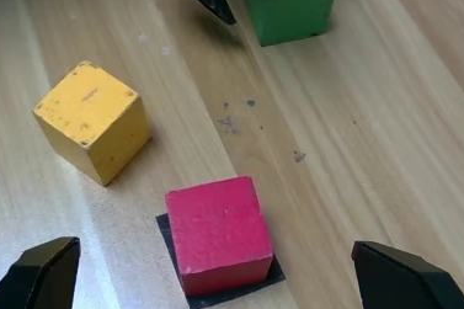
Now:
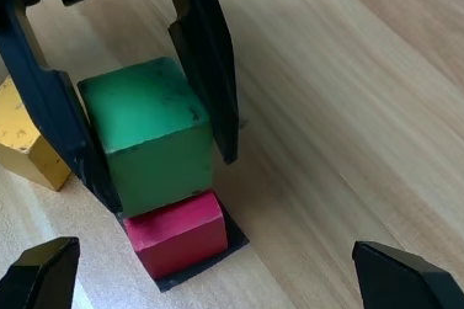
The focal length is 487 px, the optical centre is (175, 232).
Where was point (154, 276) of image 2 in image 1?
[187, 294]
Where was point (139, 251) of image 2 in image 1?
[184, 274]
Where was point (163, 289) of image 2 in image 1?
[193, 308]
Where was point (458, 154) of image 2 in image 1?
out of view
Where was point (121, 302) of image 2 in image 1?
out of view
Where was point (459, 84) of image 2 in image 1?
out of view
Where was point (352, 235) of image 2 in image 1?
hidden
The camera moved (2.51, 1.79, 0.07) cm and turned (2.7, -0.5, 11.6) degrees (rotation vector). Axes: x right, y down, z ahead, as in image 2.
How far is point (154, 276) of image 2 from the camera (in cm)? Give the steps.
In image 1: (187, 294)
Lens distortion: small
Without the rotation = (187, 294) rotated by (-2.7, 0.5, -11.6) degrees = (206, 313)
Parallax in x = 206 - 154 = 52 px
Pixels from centre = 206 - 175 = 31 px
Depth = (focal length * move right - pixels from centre * move ahead) / parallax = (487 * 2.51 - 31 * 0.07) / 52 = (1222.37 - 2.17) / 52 = 1220.2 / 52 = 23.5 cm
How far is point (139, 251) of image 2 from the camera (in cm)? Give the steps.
In image 1: (184, 274)
Lens distortion: small
Without the rotation = (184, 274) rotated by (-2.7, 0.5, -11.6) degrees = (199, 294)
Parallax in x = 199 - 139 = 60 px
Pixels from centre = 199 - 175 = 24 px
Depth = (focal length * move right - pixels from centre * move ahead) / parallax = (487 * 2.51 - 24 * 0.07) / 60 = (1222.37 - 1.68) / 60 = 1220.69 / 60 = 20.3 cm
